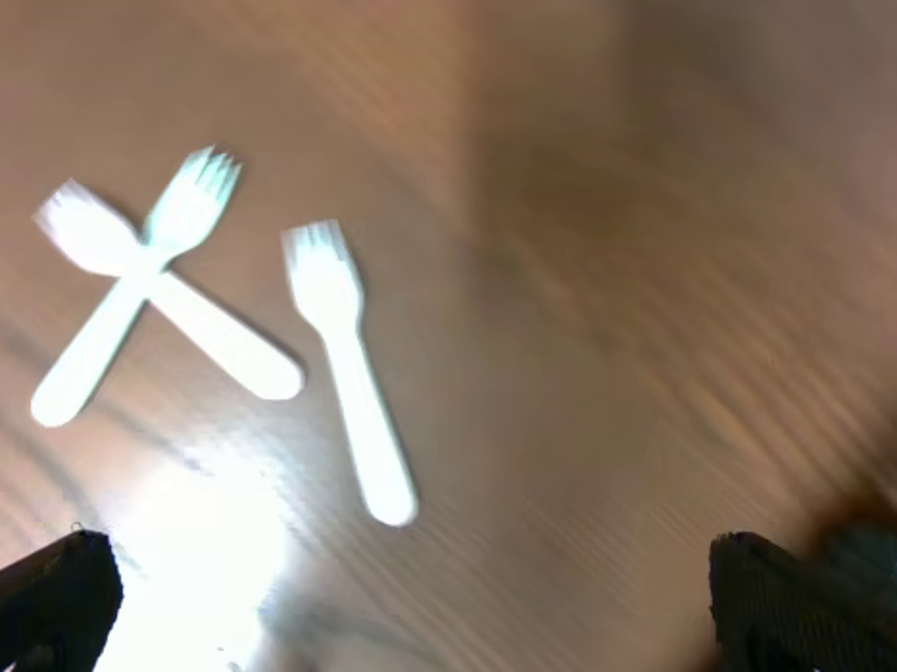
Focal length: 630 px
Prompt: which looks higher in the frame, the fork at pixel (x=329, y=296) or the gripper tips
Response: The fork at pixel (x=329, y=296).

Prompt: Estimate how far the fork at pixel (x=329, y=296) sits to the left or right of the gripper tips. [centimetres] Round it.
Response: Left: 4 centimetres.

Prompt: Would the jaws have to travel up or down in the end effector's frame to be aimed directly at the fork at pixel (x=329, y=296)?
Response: Down.

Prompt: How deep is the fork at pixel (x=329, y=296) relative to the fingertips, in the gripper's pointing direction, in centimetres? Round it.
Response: Roughly 23 centimetres.

